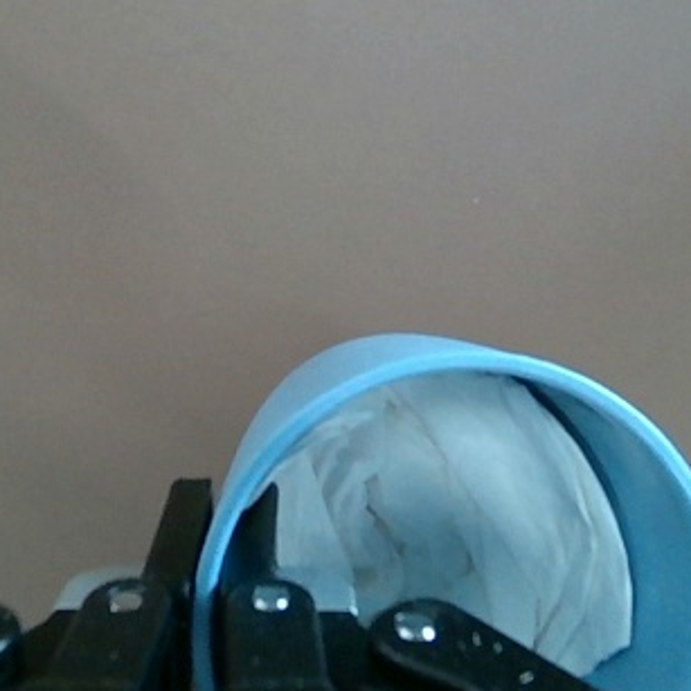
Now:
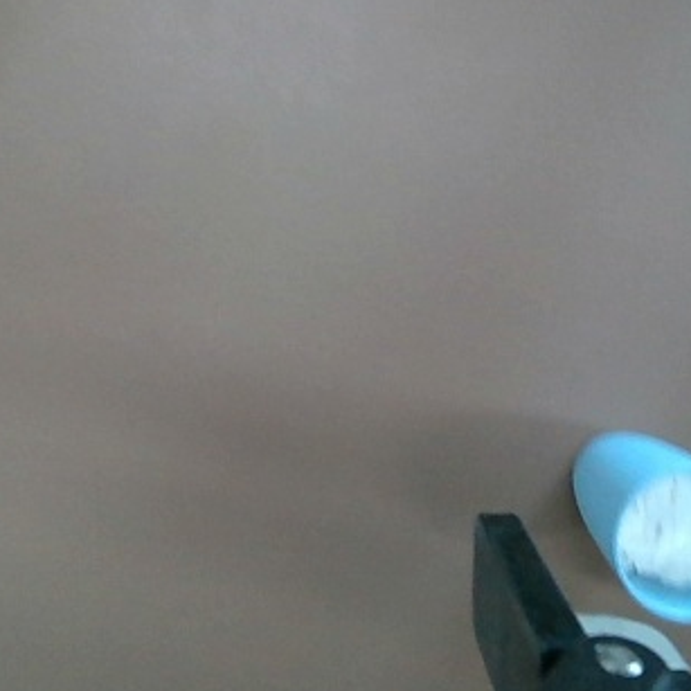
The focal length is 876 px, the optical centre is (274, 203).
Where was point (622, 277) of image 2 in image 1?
[479, 43]
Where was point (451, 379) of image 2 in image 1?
[167, 87]
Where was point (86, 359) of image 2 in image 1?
out of view
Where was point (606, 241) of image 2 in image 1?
out of view
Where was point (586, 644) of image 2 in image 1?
on the gripper
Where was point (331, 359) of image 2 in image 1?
out of view
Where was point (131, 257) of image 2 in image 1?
out of view
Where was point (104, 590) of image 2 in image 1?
out of view
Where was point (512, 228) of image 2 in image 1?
out of view
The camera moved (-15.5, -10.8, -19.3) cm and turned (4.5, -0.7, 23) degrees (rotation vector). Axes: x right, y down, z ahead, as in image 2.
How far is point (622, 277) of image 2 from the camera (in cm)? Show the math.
In image 1: (479, 43)
Lens distortion: small
With the camera's turn undone = (479, 43) rotated by (-4.5, 0.7, -23) degrees = (423, 43)
Shift in y = 43 - 277 = -234 px
Pixels from centre = 43 - 203 = -160 px
Depth = (focal length * move down - pixels from centre * move ahead) / shift = (876 * (-10.8) - (-160) * (-19.3)) / (-234) = (-9460.8 - 3088) / (-234) = -12548.8 / (-234) = 53.6 cm
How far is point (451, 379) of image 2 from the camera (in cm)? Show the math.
In image 1: (167, 87)
Lens distortion: small
With the camera's turn undone = (167, 87) rotated by (-4.5, 0.7, -23) degrees = (155, 203)
Shift in x = 155 - 451 = -296 px
Pixels from centre = 155 - 274 = -119 px
Depth = (focal length * move right - pixels from centre * move ahead) / shift = (876 * (-15.5) - (-119) * (-19.3)) / (-296) = (-13578 - 2296.7) / (-296) = -15874.7 / (-296) = 53.6 cm
